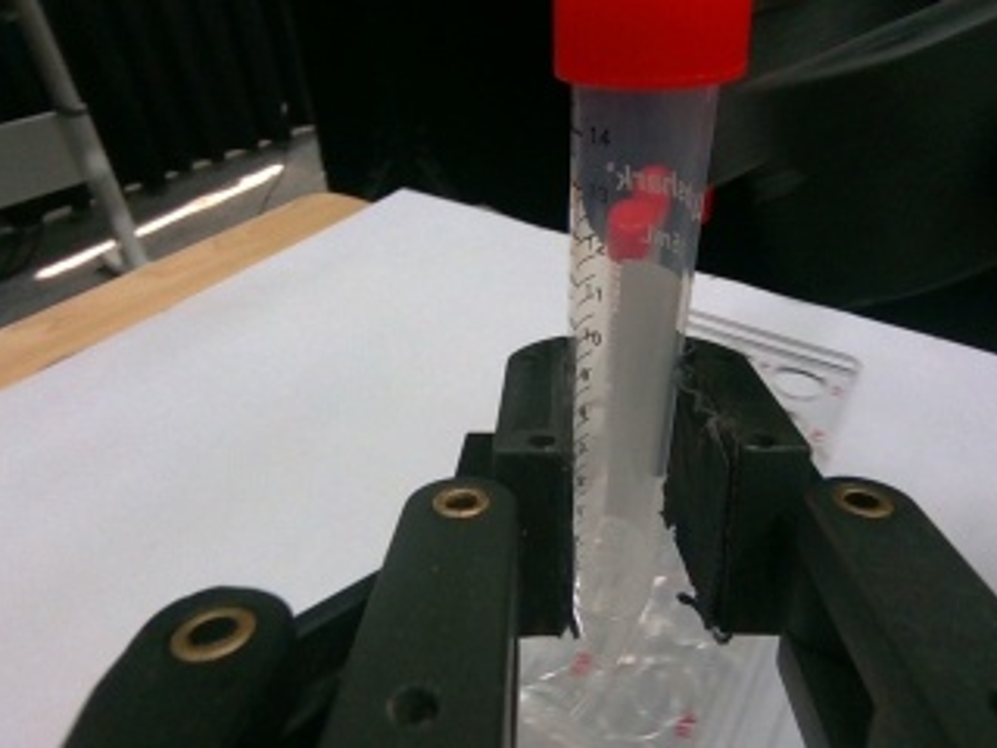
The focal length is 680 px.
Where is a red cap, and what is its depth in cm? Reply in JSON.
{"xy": [627, 42], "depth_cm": 6.2}
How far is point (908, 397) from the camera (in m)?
0.319
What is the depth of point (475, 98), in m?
1.199
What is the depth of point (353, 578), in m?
0.241
